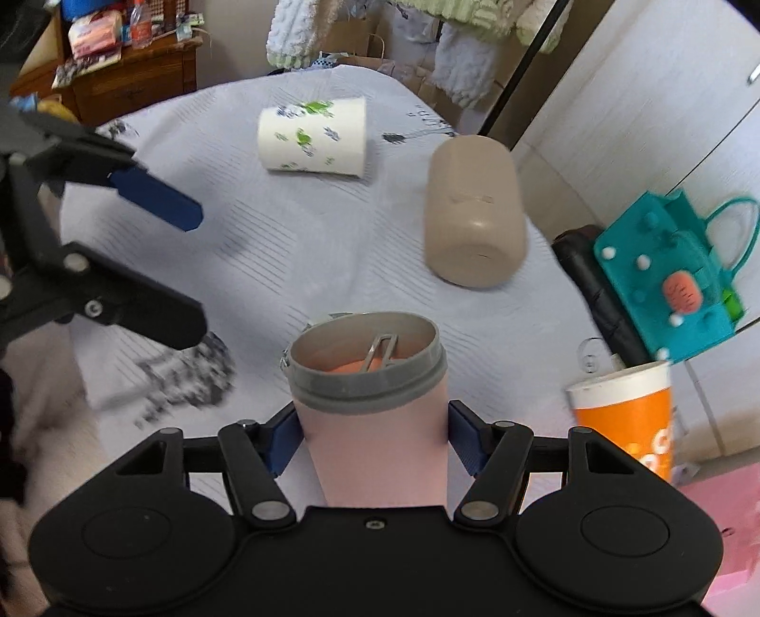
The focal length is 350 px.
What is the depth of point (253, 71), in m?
1.152
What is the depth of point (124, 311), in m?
0.085
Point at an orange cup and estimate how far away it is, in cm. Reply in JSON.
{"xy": [626, 406], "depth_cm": 18.9}
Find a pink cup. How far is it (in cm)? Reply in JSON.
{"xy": [375, 425], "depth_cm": 10.8}
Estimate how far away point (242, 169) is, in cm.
24.8
